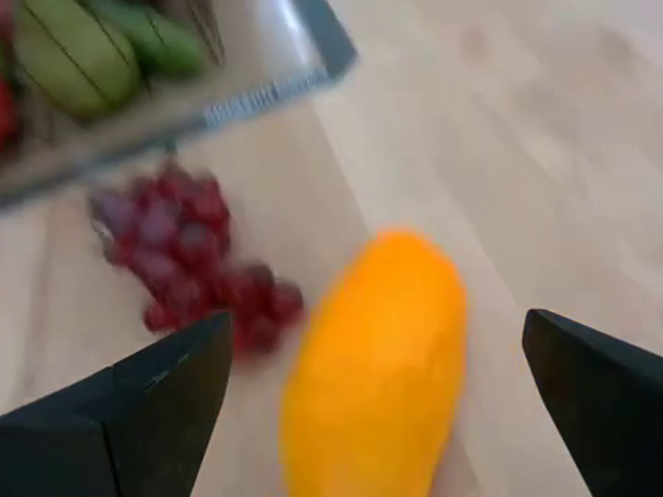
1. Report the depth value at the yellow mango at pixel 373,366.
13.6 centimeters
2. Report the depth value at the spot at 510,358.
17.7 centimeters
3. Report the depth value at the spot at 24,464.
4.5 centimeters
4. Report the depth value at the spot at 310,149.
27.2 centimeters
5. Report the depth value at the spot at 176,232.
19.7 centimeters
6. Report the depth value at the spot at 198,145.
30.1 centimeters
